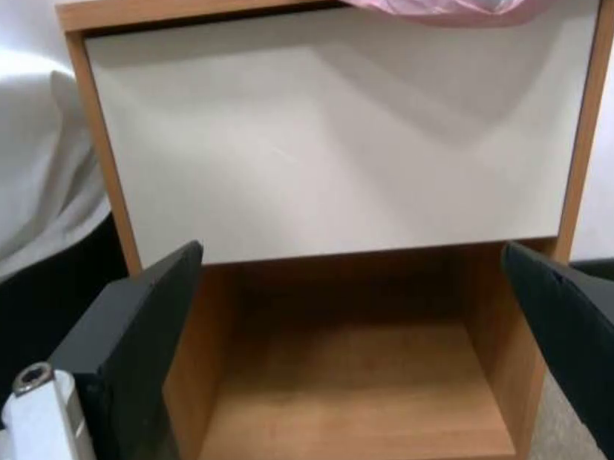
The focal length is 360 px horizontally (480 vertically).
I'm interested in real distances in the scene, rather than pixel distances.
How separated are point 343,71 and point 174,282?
0.587ft

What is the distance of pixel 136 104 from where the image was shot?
25.8cm

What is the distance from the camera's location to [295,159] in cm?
26.9

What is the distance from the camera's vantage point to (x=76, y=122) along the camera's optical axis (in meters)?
0.328

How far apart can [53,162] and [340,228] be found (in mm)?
243

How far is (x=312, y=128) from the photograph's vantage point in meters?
0.260

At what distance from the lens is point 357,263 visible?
0.641 metres

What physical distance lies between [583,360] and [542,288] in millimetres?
19

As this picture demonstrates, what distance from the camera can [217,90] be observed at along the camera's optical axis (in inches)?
9.97

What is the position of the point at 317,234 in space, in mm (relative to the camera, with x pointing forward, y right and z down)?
(290, 9, 3)

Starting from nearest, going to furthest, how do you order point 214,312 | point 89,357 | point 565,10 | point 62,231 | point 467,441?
point 89,357, point 565,10, point 62,231, point 467,441, point 214,312

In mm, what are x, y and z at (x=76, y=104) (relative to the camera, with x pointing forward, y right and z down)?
(328, -206, -84)

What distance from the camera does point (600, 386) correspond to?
0.255ft

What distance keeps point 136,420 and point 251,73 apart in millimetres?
199

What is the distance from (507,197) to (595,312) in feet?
0.705

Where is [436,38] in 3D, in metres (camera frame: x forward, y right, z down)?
(0.237, 0.085, -0.094)

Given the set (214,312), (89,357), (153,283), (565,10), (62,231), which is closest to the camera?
(89,357)

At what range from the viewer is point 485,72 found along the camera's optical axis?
0.797 ft

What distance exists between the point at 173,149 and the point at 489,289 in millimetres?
382

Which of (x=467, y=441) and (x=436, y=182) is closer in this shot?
(x=436, y=182)

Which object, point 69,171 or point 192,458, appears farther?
point 192,458

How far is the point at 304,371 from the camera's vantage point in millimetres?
500

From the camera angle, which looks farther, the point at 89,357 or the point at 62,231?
the point at 62,231
